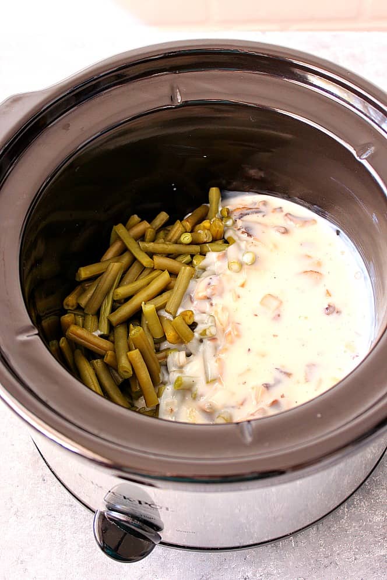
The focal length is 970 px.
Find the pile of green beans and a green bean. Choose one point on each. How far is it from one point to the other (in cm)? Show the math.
Pile of green beans: pixel (135, 303), depth ≈ 59.8 cm
Green bean: pixel (108, 306), depth ≈ 60.3 cm
Difference across the image ≈ 1.7 cm
Depth difference = 60.3 − 59.8 = 0.5 cm
Straight-line distance = √(difference across the image² + depth difference²) = √(1.7² + 0.5²) = 1.8 cm
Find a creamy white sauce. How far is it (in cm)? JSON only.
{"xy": [271, 316], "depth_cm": 58.2}
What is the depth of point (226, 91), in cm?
59.8
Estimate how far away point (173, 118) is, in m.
0.604
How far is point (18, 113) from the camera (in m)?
0.567
